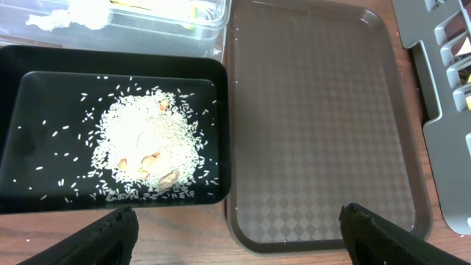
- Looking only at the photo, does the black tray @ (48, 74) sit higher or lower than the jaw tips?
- Higher.
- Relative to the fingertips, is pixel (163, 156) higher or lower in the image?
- Higher.
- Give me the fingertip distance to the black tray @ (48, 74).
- 342 millimetres.
